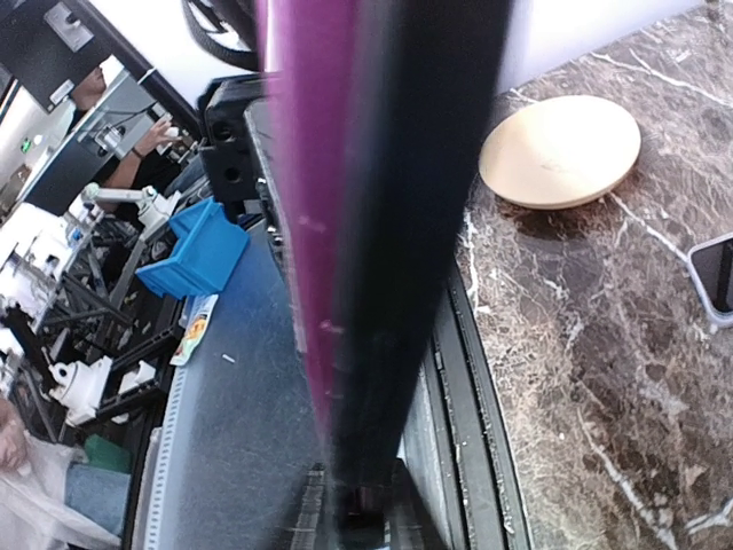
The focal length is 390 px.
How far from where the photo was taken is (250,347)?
534 millimetres

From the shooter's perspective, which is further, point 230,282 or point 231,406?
point 230,282

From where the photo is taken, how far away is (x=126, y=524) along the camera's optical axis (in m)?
0.453

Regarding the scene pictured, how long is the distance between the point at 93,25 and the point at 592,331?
0.799 metres

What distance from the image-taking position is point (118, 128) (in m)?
0.684

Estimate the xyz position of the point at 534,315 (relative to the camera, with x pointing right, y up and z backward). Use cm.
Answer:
(15.9, -3.6, -32.6)

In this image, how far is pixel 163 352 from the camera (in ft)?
2.229

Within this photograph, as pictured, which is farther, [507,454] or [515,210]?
[515,210]

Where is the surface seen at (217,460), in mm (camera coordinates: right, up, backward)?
(-174, -231, -435)

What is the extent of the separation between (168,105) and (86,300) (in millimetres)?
2762

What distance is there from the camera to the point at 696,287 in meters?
0.235

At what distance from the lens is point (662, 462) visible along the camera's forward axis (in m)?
0.192

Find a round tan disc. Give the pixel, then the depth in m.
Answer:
(561, 149), 0.412 m

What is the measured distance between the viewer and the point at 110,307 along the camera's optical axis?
271.3 cm

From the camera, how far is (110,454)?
176.9 cm

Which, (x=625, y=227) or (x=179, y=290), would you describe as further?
(x=179, y=290)

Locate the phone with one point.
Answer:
(717, 276)

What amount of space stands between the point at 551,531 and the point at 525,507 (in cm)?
2.8

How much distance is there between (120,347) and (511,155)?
9.843 ft
